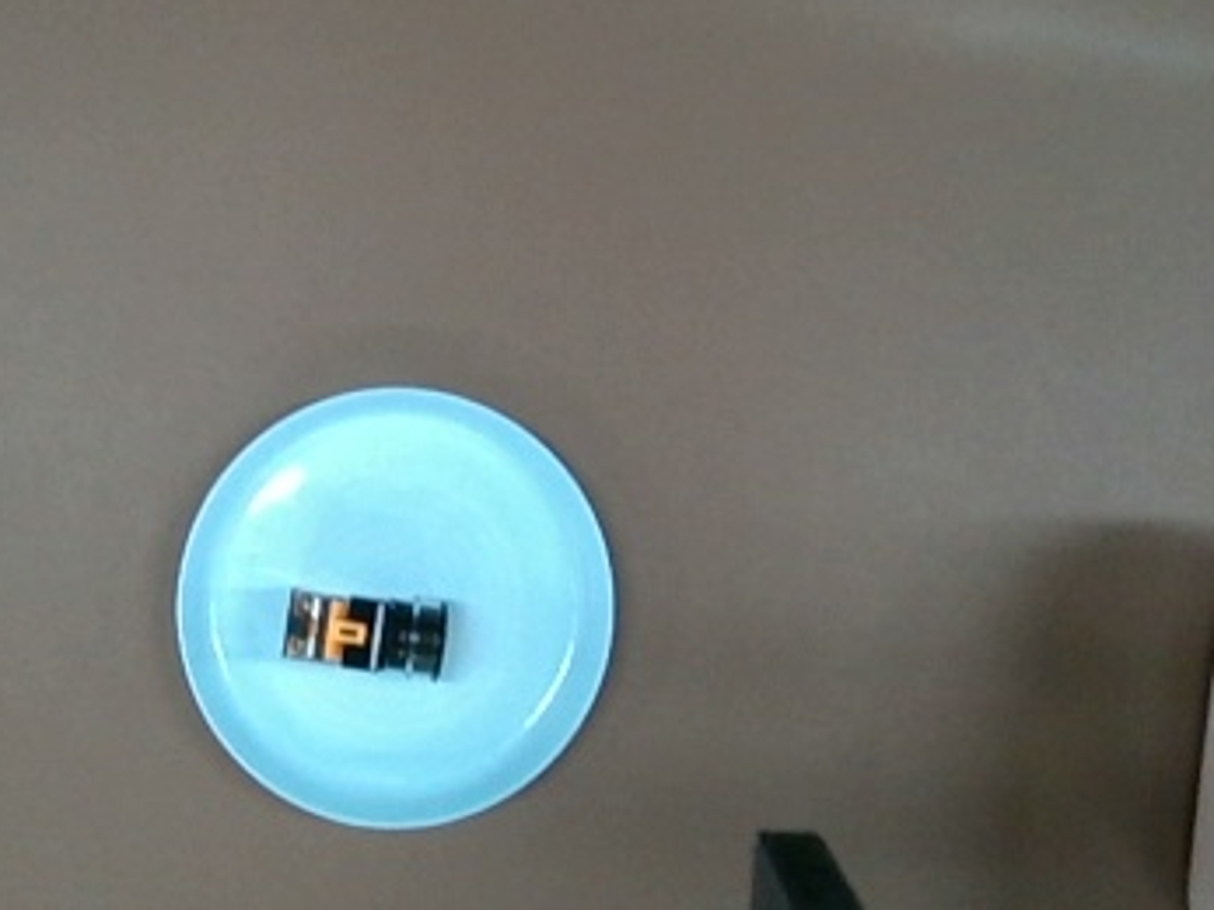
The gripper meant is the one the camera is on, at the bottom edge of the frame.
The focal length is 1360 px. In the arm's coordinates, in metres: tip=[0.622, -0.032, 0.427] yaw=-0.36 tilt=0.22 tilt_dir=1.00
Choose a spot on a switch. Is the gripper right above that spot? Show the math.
Switch: at (369, 638)
Spot straight below the gripper: (375, 667)
Offset right in the image ≈ -0.002 m
Offset up in the image ≈ 0.011 m
Image right, in the arm's axes = (cos(yaw), sin(yaw)) = (cos(-0.36), sin(-0.36)) = (0.936, -0.352)
Image up, in the arm's axes = (-sin(yaw), cos(yaw)) = (0.352, 0.936)
Move = offset right × image right + offset up × image up = -0.002 × (0.936, -0.352) + 0.011 × (0.352, 0.936) = (0.002, 0.011) m
Target = tip + move = (0.622, -0.032) + (0.002, 0.011) = (0.624, -0.021) m
Distance to move = √(0.002² + 0.011²) = 0.011 m
Lined up (within 0.02 m)? 0.011 < 0.02, so yes
